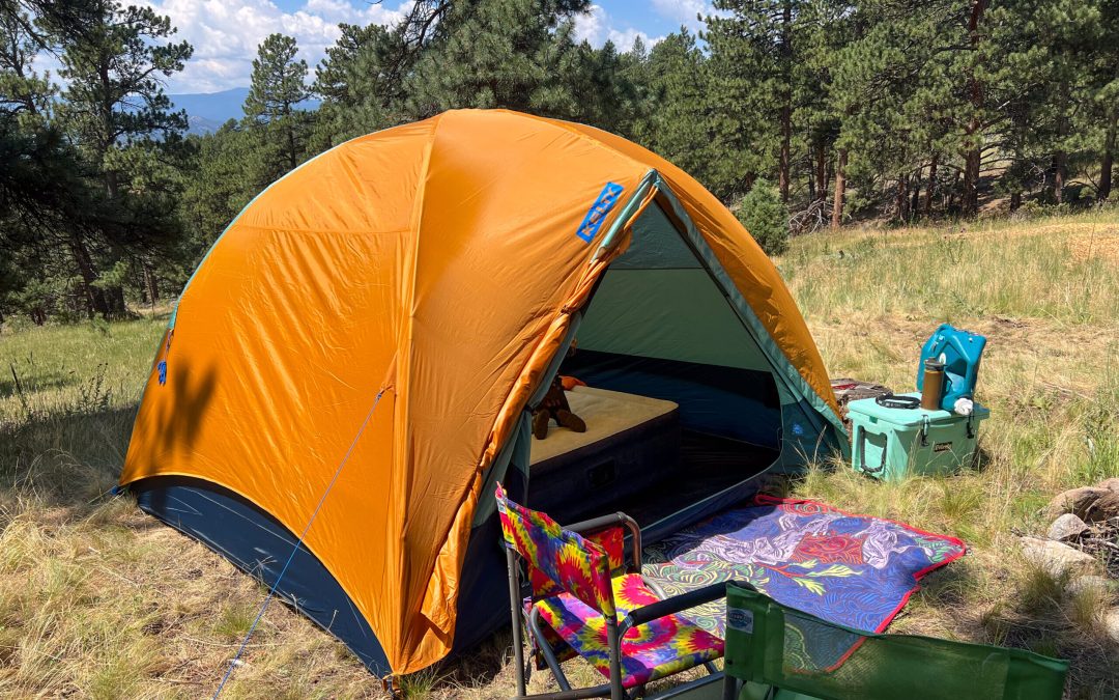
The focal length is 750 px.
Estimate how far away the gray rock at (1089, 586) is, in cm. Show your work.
Edges: (1067, 583), (1118, 588)
Actual size ≈ 22.1 cm
Size in pixels = √((1118 - 1067)² + (588 - 583)²) = 51 px
Distance = focal length × actual size / size in pixels = 750 × 22.1 / 51 = 325.0 cm
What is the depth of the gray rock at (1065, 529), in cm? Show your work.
Edges: (1048, 529), (1088, 529)
Actual size ≈ 19.7 cm
Size in pixels = 1088 - 1048 = 40 px
Distance = focal length × actual size / size in pixels = 750 × 19.7 / 40 = 369.4 cm
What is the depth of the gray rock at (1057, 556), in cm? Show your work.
Edges: (1020, 537), (1083, 565)
Actual size ≈ 31.9 cm
Size in pixels = √((1083 - 1020)² + (565 - 537)²) = 69 px
Distance = focal length × actual size / size in pixels = 750 × 31.9 / 69 = 346.7 cm
